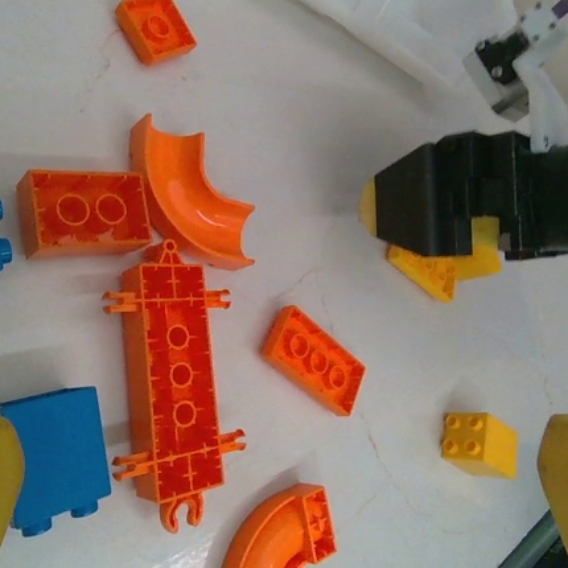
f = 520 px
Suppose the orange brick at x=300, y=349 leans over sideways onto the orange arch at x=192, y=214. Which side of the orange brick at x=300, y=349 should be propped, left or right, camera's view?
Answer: left
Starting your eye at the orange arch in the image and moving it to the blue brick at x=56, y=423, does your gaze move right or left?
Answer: left
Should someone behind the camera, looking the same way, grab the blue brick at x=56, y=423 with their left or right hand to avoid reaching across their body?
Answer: left
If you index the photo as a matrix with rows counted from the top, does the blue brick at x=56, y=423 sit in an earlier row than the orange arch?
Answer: no
